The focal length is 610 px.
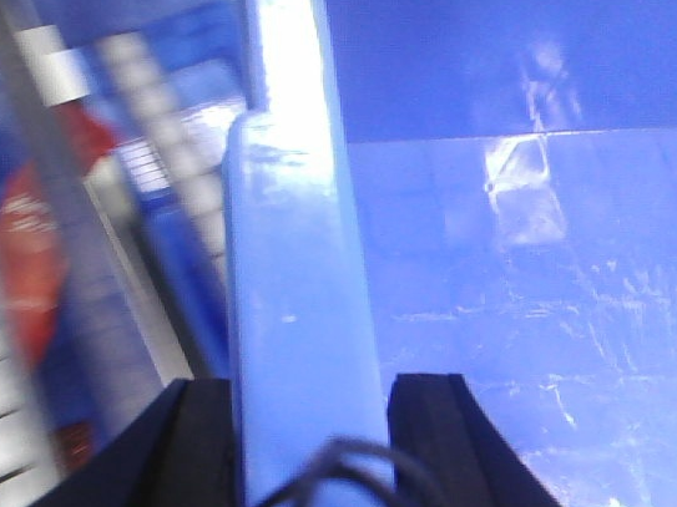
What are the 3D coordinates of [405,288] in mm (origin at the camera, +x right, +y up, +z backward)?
(31, -16, -291)

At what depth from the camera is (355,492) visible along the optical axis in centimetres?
8.7

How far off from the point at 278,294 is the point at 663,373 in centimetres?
24.5

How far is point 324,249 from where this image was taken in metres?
0.109

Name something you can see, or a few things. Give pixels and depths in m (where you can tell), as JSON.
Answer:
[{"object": "blue bin", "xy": [519, 288], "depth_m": 0.296}, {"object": "thin dark cable", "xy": [344, 476]}]

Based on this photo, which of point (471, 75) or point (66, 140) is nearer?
point (471, 75)

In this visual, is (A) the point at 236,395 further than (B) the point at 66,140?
No

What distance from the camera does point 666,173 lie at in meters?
0.325

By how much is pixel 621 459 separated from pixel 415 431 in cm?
21.6

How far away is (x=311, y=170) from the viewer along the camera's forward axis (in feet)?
0.380

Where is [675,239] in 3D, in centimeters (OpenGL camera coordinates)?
(16.5, 0.7, -31.4)

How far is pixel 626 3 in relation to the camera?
259mm

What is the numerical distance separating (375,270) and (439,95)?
8.8cm

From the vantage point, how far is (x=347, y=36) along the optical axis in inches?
9.50

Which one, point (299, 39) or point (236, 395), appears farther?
point (299, 39)

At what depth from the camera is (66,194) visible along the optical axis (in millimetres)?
398

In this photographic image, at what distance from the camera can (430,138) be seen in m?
0.317

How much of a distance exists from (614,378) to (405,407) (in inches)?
8.56
